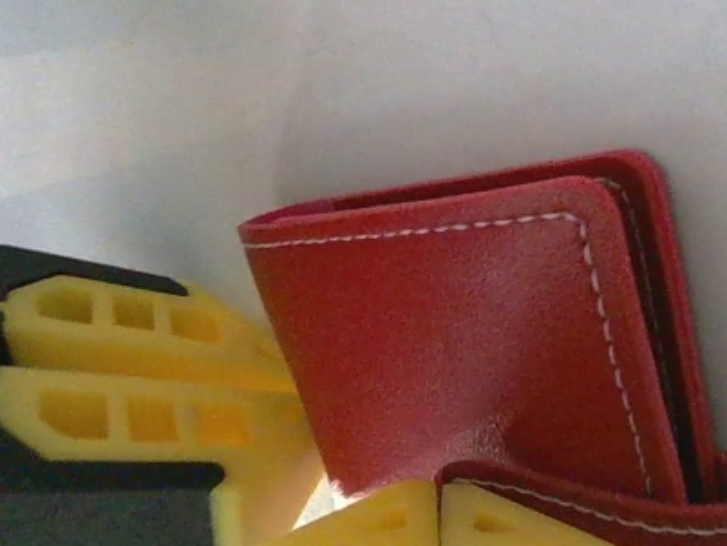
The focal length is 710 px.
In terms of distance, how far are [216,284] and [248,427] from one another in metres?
0.049

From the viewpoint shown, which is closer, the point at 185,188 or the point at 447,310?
the point at 447,310

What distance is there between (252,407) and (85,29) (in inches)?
3.85

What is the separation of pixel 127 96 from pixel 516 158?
0.337 feet

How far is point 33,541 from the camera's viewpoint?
0.104 meters

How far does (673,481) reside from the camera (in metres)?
0.081

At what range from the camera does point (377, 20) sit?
4.17 inches

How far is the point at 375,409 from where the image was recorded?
0.371ft

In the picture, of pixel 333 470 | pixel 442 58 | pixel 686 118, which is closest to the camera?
pixel 686 118

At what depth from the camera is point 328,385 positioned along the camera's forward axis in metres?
0.120

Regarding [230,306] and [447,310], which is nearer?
[447,310]

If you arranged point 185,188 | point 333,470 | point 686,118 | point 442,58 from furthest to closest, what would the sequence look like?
point 185,188 > point 333,470 > point 442,58 > point 686,118

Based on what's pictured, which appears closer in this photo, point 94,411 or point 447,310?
point 447,310

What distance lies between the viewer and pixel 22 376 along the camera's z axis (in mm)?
115

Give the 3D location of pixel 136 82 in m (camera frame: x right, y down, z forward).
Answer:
(-0.049, -0.042, 0.160)

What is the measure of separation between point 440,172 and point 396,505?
5.0cm

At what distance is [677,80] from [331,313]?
0.060m

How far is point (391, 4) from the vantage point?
0.338 feet

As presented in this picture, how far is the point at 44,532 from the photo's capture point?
10.4 cm

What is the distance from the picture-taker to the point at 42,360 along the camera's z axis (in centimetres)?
13.1

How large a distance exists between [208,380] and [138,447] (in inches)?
1.17

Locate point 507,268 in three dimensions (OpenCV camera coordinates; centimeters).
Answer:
(1.7, -0.1, 8.4)

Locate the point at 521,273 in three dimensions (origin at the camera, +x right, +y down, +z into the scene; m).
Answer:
(0.019, 0.000, 0.083)
